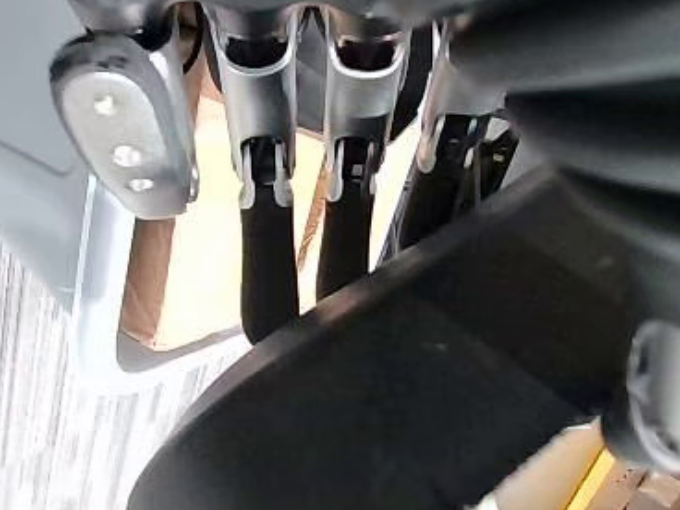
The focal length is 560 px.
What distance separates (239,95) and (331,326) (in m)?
0.061

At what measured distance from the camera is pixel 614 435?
0.078 meters

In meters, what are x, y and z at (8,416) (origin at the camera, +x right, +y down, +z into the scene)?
(-0.566, 0.276, 0.925)

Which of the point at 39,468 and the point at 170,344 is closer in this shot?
the point at 170,344

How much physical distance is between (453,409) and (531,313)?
18 millimetres

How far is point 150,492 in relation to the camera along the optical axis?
0.274 feet

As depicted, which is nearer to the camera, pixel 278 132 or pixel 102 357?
pixel 278 132

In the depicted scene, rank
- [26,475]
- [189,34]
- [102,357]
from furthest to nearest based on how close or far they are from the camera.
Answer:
[26,475] > [102,357] > [189,34]

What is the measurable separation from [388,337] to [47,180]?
0.368 metres

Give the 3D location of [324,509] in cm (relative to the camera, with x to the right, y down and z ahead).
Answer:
(-0.2, 3.4, 7.5)

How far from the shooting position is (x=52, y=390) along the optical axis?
98.4 cm

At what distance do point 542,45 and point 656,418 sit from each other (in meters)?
0.048

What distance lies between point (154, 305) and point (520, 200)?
326 millimetres

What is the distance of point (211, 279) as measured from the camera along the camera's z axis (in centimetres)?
40.1

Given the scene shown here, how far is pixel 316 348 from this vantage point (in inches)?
3.34

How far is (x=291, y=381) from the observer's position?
0.270ft

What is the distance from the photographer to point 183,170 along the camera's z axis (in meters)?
0.110

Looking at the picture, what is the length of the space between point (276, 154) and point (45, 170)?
31.2 cm

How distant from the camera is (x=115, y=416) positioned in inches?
46.05

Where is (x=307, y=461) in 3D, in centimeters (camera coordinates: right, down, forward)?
(-0.4, 2.9, 7.8)

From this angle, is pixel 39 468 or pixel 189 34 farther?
pixel 39 468

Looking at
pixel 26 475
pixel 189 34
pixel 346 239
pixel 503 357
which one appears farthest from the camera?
pixel 26 475

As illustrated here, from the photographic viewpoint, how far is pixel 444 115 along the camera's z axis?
0.124 metres
